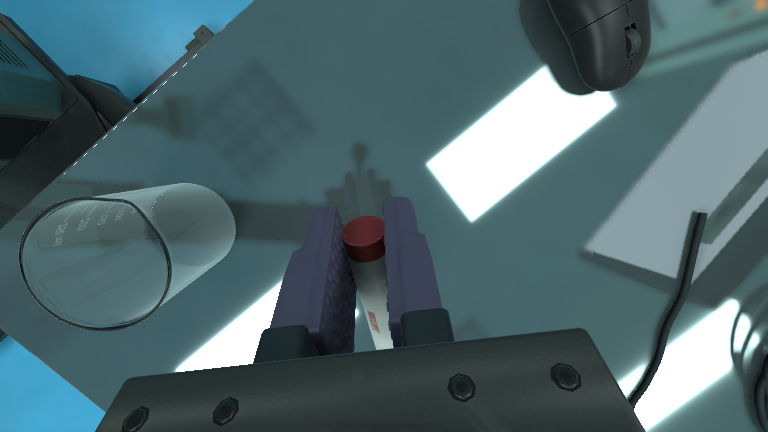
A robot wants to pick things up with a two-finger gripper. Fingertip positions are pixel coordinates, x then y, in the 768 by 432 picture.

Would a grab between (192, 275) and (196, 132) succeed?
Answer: No

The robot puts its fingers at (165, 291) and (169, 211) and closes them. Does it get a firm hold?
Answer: No

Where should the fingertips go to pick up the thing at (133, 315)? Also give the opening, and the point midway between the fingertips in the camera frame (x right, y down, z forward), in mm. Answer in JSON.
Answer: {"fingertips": [[94, 179], [175, 314]], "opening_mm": 90, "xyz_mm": [-146, 20, 192]}

